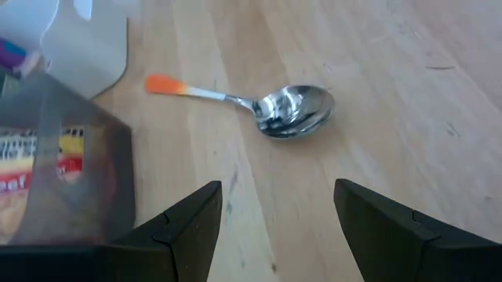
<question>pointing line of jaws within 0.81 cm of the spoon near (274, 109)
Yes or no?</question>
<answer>No</answer>
